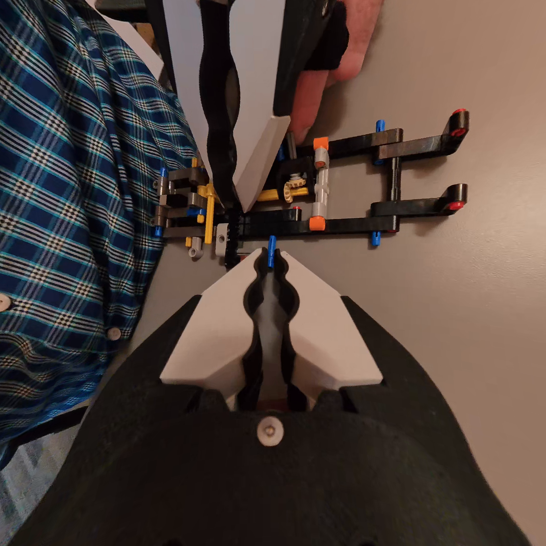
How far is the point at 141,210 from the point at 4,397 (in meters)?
0.15

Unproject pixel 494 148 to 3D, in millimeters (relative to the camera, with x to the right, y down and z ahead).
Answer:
(115, -65, 119)

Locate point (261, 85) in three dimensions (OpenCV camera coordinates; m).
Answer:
(-0.005, -0.079, 0.097)

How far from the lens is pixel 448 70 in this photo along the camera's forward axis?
0.435 ft

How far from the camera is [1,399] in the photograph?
5.92 inches

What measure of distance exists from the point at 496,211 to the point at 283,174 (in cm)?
11.4

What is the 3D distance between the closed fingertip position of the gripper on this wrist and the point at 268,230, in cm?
1.5

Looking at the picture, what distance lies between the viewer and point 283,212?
150 millimetres

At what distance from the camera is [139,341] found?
0.679 feet

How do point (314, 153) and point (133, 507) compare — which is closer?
point (133, 507)

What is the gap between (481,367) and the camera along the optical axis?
11.1cm

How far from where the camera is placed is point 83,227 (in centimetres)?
14.1

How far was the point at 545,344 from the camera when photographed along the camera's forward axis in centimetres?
10.3

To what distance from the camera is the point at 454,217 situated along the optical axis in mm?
123

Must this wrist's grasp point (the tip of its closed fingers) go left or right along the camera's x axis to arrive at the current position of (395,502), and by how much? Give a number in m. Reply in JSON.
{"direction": "right", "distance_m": 0.021}

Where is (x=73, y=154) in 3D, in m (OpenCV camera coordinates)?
(-0.118, -0.070, 0.135)

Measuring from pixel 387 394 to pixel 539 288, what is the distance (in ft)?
0.35

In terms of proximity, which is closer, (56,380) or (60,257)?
(60,257)

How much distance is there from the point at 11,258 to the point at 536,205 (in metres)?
0.27

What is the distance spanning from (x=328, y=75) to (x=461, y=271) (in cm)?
12.8

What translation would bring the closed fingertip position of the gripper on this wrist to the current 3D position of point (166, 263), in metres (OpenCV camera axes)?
(-0.096, 0.006, 0.053)

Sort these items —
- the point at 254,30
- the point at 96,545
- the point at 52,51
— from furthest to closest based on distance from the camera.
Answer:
the point at 52,51 > the point at 254,30 > the point at 96,545

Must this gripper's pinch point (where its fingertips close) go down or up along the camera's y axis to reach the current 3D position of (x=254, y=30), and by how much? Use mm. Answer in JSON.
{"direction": "up", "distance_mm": 78}

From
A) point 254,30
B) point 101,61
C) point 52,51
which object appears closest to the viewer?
point 254,30

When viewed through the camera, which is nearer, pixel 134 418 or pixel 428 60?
pixel 134 418

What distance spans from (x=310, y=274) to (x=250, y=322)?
0.04m

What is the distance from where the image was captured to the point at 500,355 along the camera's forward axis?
0.11m
